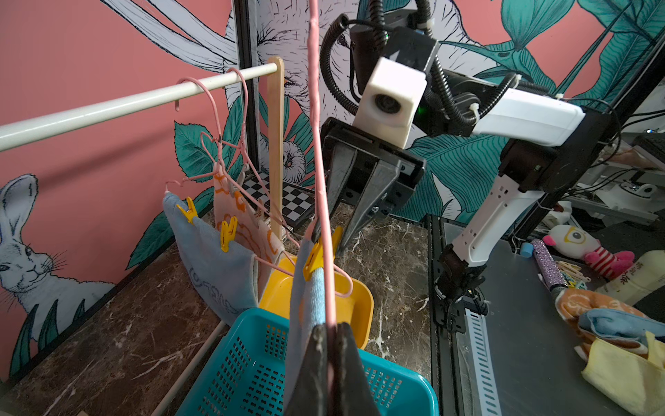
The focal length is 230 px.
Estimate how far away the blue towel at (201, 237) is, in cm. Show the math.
True span ≈ 24.8 cm
Endpoints: (169, 192), (250, 307)
Span in pixels = √((250 − 169)² + (307 − 192)²) = 141 px
Distance from the camera = focal length × true span / span in pixels = 230 × 24.8 / 141 = 40.5 cm
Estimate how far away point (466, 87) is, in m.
0.28
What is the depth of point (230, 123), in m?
0.83
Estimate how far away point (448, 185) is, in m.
0.81
